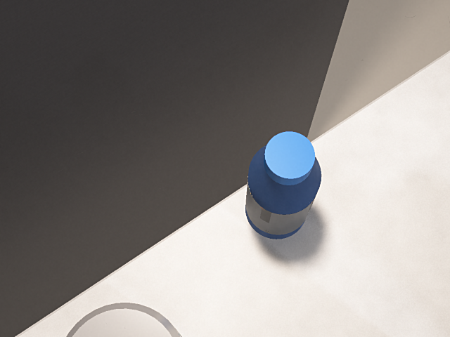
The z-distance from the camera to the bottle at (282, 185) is 405 mm.
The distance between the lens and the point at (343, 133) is 529 mm.
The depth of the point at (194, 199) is 1053 mm.
